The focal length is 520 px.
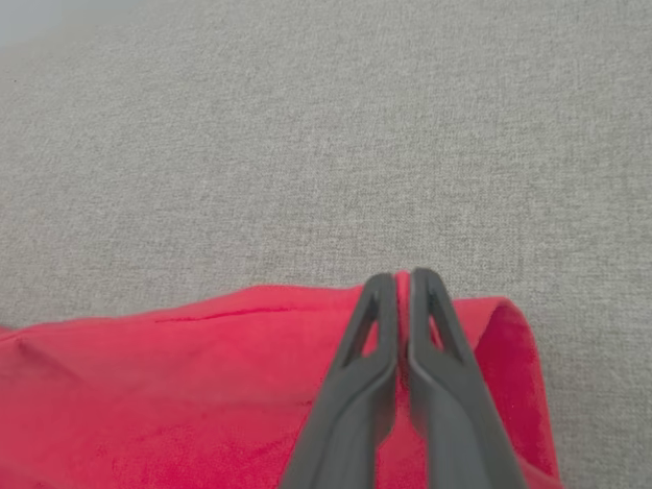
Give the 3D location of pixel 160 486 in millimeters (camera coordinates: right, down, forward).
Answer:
(-54, 80, 186)

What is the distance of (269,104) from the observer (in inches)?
10.75

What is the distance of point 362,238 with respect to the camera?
0.209 m

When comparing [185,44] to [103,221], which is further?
[185,44]

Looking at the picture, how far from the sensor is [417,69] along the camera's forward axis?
239 millimetres

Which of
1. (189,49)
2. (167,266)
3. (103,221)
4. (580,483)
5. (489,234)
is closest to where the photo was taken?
(580,483)

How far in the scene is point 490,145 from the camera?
20.1 cm

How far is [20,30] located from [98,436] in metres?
0.915

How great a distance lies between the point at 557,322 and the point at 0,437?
21.4 centimetres

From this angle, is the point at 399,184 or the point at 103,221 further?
the point at 103,221

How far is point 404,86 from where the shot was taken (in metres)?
0.238

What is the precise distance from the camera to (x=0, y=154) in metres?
0.383

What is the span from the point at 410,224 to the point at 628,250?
0.259 feet

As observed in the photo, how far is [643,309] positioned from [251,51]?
9.78 inches

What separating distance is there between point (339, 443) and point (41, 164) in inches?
13.58

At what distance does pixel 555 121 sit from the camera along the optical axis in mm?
193

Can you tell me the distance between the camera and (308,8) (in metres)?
0.306

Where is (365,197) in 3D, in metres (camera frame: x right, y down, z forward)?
(0.017, -0.019, 0.217)

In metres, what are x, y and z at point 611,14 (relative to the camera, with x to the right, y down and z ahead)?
(0.124, -0.100, 0.205)

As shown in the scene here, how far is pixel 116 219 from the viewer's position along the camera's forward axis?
0.937 feet

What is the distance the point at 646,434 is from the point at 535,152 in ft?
0.337

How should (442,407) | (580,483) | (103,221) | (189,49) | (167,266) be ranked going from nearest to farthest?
(442,407) → (580,483) → (167,266) → (103,221) → (189,49)

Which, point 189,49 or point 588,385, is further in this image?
point 189,49
